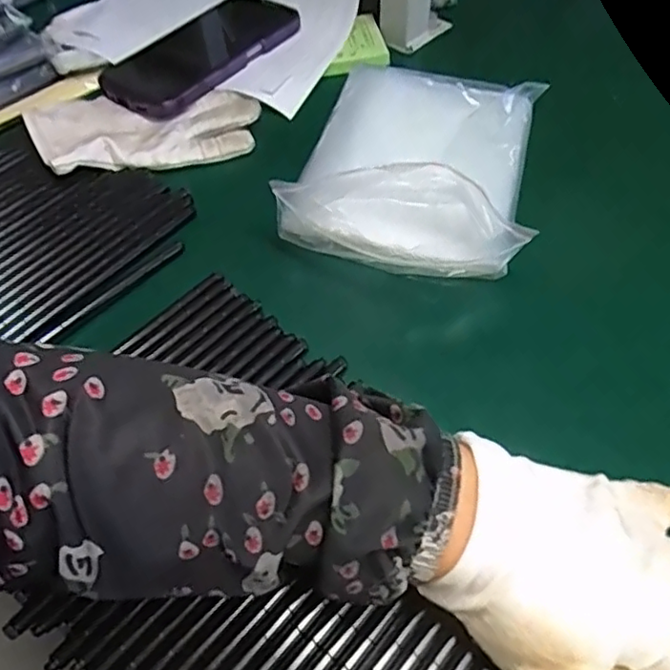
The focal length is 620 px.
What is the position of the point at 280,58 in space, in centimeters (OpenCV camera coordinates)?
(-4.6, -22.9, 51.1)

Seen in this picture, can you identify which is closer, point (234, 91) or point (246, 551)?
point (246, 551)

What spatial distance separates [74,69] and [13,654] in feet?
1.71

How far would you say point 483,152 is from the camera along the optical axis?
405mm

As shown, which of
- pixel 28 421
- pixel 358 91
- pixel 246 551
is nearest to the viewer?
pixel 28 421

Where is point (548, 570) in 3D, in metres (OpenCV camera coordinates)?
(0.077, 0.085, 0.223)

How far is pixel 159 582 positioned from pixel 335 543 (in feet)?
0.20

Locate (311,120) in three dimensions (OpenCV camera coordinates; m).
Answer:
(-0.018, -0.167, 0.480)

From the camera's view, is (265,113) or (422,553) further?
(265,113)

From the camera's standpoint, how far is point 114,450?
0.594ft

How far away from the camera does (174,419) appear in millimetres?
192

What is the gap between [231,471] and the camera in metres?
0.19

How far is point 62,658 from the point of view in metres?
0.24

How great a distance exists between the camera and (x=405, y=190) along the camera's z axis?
357 millimetres

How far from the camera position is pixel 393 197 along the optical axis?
358 millimetres

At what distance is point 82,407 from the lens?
7.15 inches

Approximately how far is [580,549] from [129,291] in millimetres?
275

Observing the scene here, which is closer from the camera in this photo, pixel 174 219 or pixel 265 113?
pixel 174 219

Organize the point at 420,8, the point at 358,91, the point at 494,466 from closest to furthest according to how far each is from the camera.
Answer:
the point at 494,466 → the point at 358,91 → the point at 420,8

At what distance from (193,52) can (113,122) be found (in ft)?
0.43

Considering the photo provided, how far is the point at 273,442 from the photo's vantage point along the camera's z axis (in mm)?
204
